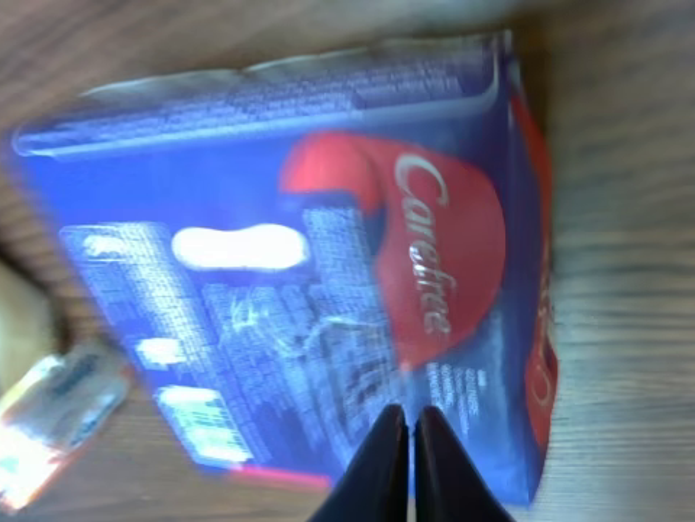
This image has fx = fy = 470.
**what's the forward distance to the purple pack from the fingertips along the gripper's pointing direction
Roughly is fine.**
Estimated 2 centimetres.

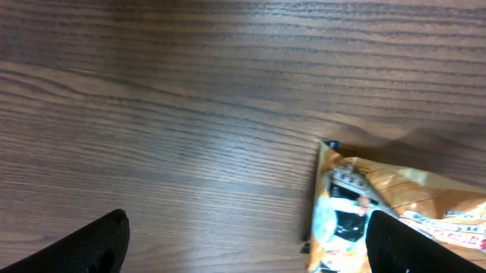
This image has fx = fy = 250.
**what's the forward distance to the packet from the fingertips along the gripper's pointing direction
Roughly is fine.**
Estimated 5 centimetres.

